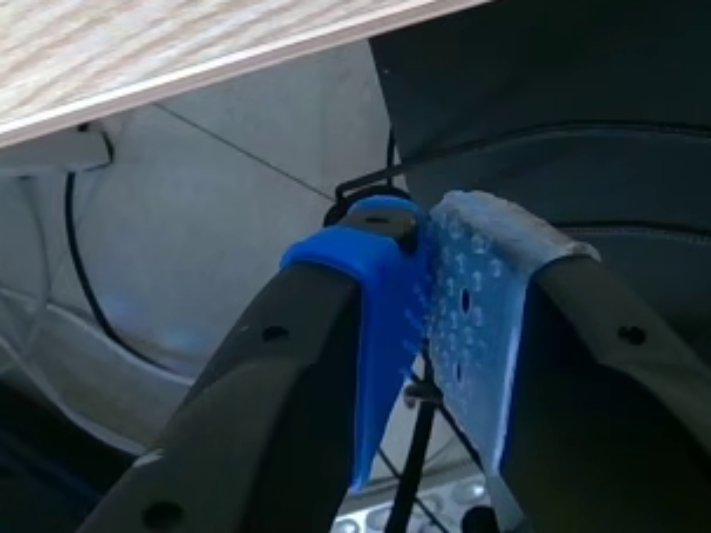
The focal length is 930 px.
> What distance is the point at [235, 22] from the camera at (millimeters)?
137 mm
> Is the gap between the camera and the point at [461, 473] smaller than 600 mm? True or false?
false
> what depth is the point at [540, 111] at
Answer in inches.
13.6 in
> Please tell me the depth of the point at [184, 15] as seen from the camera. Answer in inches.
5.4 in
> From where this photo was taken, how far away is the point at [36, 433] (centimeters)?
81.7 cm
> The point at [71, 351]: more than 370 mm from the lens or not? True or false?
true
